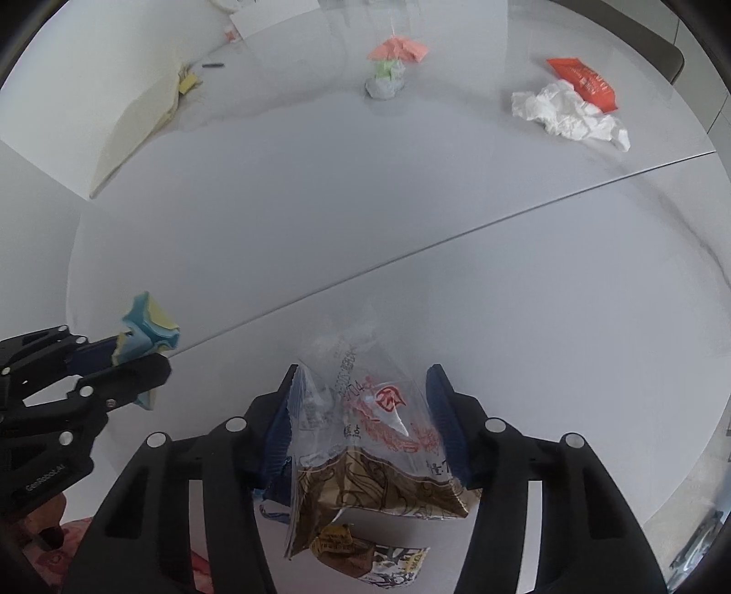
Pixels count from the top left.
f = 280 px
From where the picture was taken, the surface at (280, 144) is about 20.9 cm away.
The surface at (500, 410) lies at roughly 12.2 cm from the camera.
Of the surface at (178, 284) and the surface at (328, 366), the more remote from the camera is the surface at (178, 284).
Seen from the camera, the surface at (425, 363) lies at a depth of 13.8 cm.
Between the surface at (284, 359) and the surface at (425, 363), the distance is 7.9 cm.
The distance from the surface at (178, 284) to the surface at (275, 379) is 12.4 cm.
